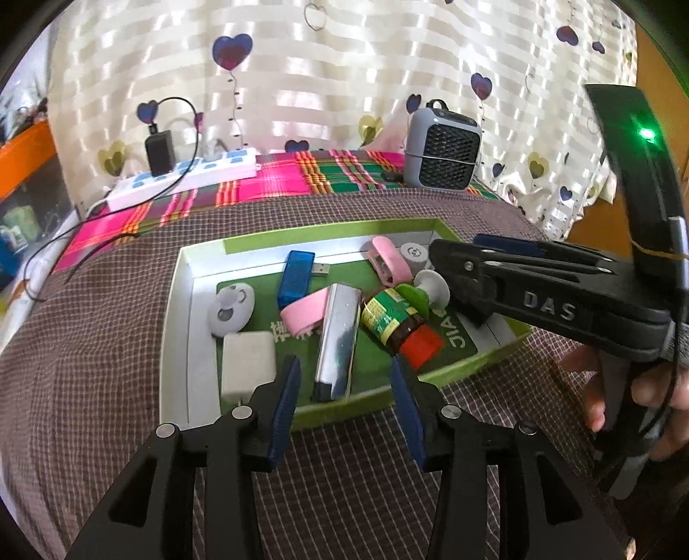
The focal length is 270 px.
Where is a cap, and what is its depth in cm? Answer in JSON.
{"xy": [422, 345], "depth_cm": 15.4}
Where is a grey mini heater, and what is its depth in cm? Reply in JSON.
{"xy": [443, 141], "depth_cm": 30.0}
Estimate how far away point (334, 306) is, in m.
0.165
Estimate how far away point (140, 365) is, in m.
0.144
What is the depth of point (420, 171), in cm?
33.1
